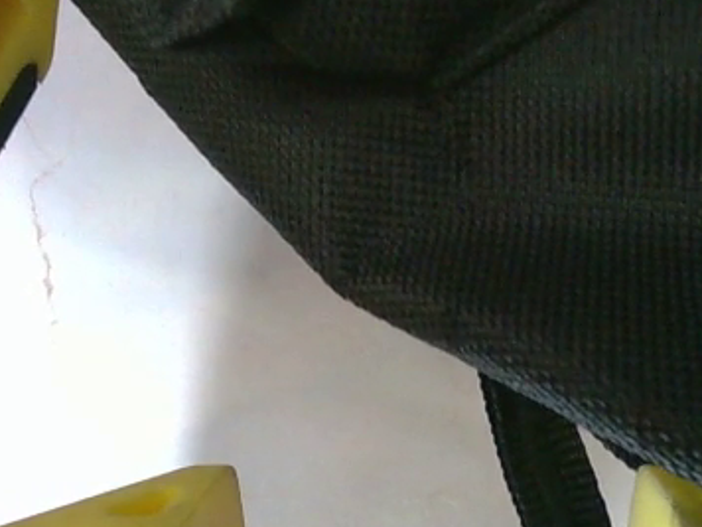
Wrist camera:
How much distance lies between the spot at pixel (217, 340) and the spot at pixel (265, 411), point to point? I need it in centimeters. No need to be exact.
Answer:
Somewhere around 3 cm.
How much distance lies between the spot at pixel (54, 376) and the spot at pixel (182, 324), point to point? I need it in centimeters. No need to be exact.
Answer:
Somewhere around 11 cm.
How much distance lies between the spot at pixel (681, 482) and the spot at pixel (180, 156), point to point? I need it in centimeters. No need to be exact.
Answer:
Somewhere around 22 cm.
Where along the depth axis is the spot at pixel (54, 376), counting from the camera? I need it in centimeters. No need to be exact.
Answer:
I'd estimate 36 cm.
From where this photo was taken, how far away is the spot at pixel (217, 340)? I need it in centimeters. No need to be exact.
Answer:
Roughly 28 cm.
